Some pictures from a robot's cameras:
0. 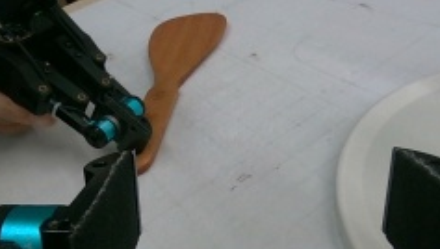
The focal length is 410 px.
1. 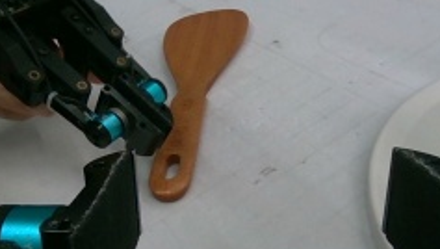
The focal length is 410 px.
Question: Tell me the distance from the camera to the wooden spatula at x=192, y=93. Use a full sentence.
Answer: In this image, the depth of the wooden spatula at x=192, y=93 is roughly 29.0 cm.

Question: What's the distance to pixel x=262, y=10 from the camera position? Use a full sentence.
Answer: The depth of pixel x=262, y=10 is 39.1 cm.

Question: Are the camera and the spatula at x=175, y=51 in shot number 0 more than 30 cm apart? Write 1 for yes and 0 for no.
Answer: 1

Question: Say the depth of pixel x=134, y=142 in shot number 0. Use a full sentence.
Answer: The camera is separated from pixel x=134, y=142 in shot number 0 by 25.8 cm.

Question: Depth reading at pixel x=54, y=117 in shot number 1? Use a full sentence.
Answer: In camera coordinates, pixel x=54, y=117 in shot number 1 has a depth of 31.6 cm.

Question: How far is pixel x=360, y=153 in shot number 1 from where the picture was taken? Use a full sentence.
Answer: The camera is separated from pixel x=360, y=153 in shot number 1 by 22.5 cm.

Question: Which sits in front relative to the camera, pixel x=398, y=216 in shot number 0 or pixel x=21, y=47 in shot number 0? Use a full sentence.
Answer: Out of pixel x=398, y=216 in shot number 0 and pixel x=21, y=47 in shot number 0, closest to the camera is pixel x=398, y=216 in shot number 0.

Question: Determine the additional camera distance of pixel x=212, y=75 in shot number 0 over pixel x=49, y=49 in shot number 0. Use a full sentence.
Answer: How much farther pixel x=212, y=75 in shot number 0 is than pixel x=49, y=49 in shot number 0 from the camera: 6.5 cm.

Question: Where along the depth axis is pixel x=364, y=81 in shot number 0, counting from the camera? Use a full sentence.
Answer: From the lens, pixel x=364, y=81 in shot number 0 is about 28.9 cm away.

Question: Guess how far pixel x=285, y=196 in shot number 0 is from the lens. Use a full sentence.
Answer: The distance from the camera to pixel x=285, y=196 in shot number 0 is 22.0 cm.

